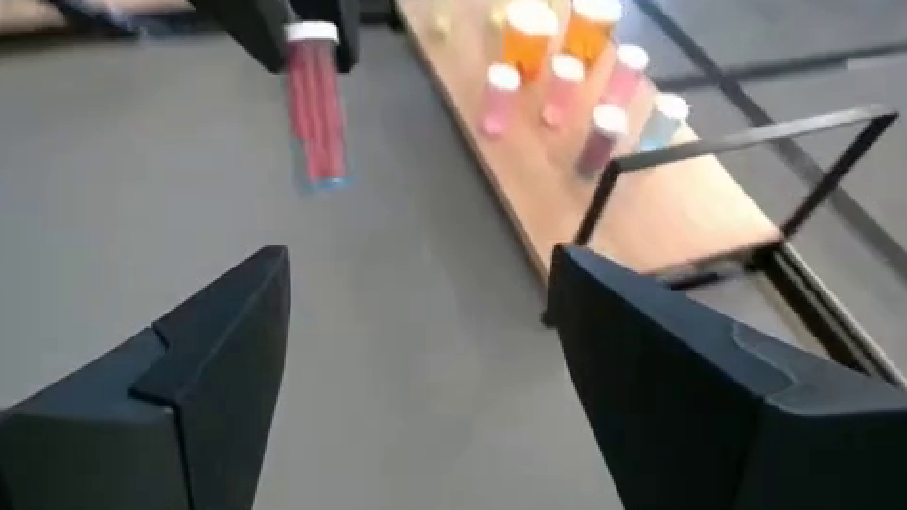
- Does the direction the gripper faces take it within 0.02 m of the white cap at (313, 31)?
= no
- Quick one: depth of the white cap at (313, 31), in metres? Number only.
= 0.231
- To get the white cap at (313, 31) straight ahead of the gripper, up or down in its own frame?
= up
